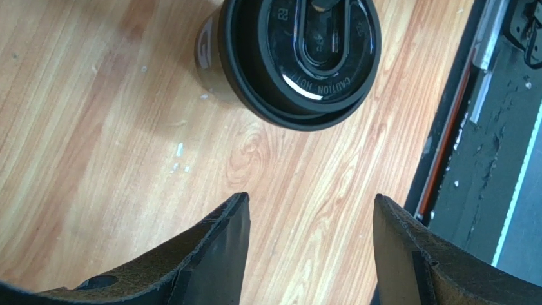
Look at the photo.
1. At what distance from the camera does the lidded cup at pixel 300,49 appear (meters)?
Approx. 0.190 meters
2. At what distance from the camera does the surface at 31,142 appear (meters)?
Approx. 0.241 meters
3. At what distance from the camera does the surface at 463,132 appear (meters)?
Approx. 0.404 meters
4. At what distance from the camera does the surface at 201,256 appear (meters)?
Approx. 0.092 meters
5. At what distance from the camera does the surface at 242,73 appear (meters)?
Approx. 0.189 meters
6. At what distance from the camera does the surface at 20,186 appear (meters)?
Approx. 0.240 meters
